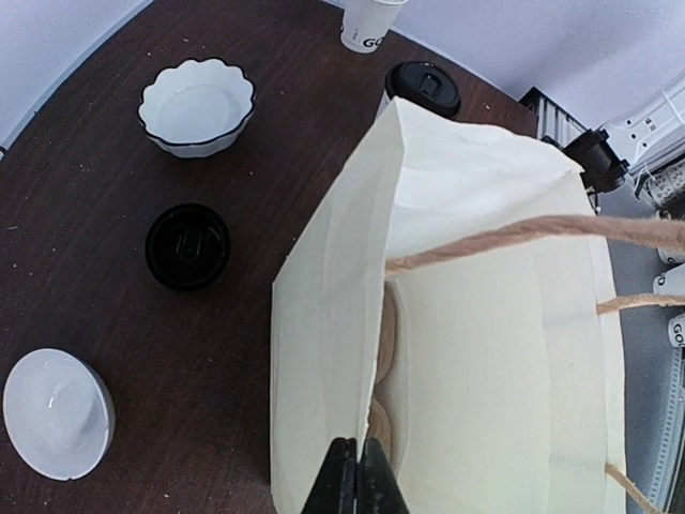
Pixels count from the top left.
How do the surface at <444, 84> and the surface at <69, 390> compare, which is closer to the camera? Answer: The surface at <69, 390>
In terms of depth, which comes first from the camera: the surface at <238, 80> or the surface at <211, 471>? Answer: The surface at <211, 471>
Using depth, how far is the surface at <87, 148> from the surface at <347, 492>? Say it as you would aloud. Answer: Nineteen inches
Find the distance between the surface at <87, 148> and the camera. Say it as you would aloud. Answer: Fourteen inches
Guess how far the surface at <347, 492> is from the lens. Say it as you would aloud. Answer: Three inches
In the actual world, the surface at <103, 320> is how far from the surface at <238, 80>? Say it as you would aloud. Answer: Twelve inches
